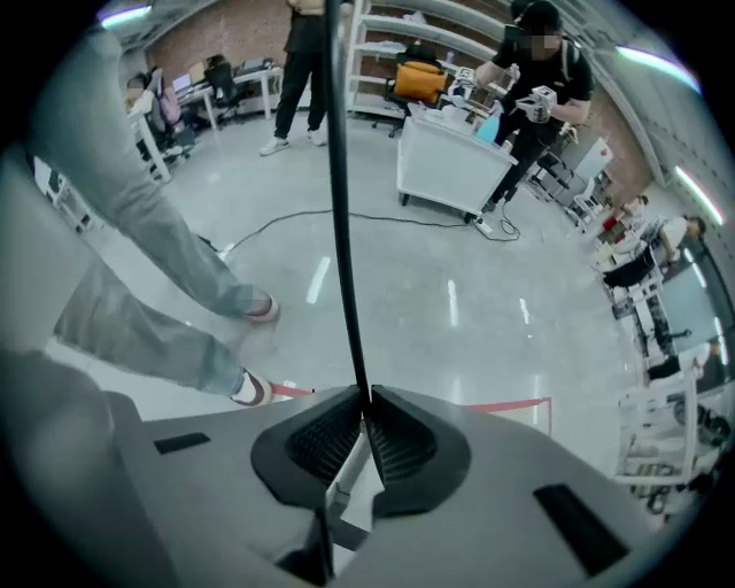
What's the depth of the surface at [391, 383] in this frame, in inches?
Around 19.2 in.
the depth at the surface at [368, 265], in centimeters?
Looks like 66.1 cm.
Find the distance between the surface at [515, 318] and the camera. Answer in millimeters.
Its depth is about 652 mm.
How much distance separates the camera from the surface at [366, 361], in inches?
Maybe 20.1 in.
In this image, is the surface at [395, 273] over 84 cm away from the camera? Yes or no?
No
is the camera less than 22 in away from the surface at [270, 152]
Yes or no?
No
